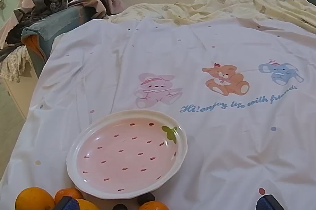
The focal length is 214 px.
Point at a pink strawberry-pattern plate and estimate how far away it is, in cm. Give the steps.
Pixel: (76, 156)
Edge pixels: (67, 174), (185, 135)
Span in pixels = √((185 − 67)² + (174 − 135)²) = 124 px
Physical span ≈ 19.7 cm
Depth = focal length × physical span ÷ span in pixels = 214 × 19.7 ÷ 124 = 34.0 cm
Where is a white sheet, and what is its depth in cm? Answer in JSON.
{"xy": [246, 149], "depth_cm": 32.8}
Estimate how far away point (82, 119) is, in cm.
42.1
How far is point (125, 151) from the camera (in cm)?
36.6
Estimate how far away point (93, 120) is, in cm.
42.5
